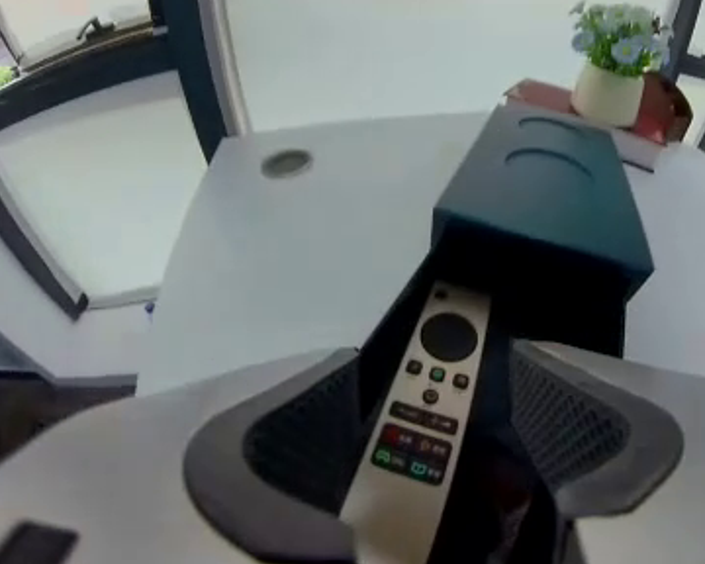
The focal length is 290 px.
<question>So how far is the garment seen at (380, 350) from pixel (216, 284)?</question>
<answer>No garment visible</answer>
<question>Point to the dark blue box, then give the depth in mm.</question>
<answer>(551, 202), 169 millimetres</answer>
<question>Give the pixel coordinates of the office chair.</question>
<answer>Not found</answer>
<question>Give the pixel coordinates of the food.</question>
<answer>No food in this image</answer>
